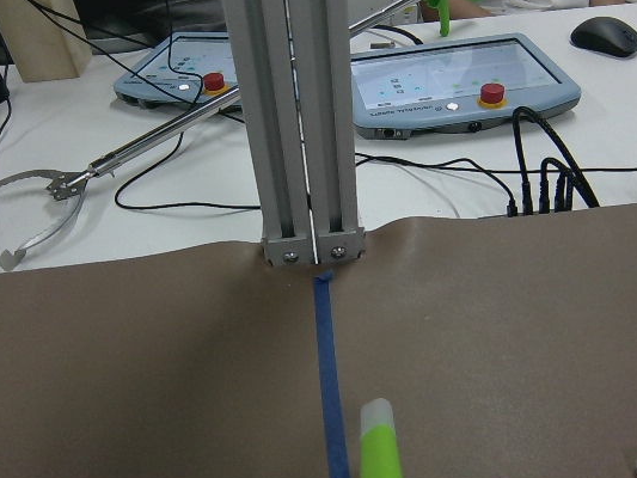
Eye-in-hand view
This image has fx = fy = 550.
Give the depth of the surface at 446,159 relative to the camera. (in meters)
It's about 0.666 meters away.

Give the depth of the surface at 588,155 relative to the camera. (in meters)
It's about 0.649 meters away.

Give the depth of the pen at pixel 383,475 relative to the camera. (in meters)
It's about 0.177 meters away.

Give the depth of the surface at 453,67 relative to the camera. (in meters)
It's about 0.792 meters away.

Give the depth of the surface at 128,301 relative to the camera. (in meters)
It's about 0.374 meters away.

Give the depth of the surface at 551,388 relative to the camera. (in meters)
It's about 0.297 meters away.

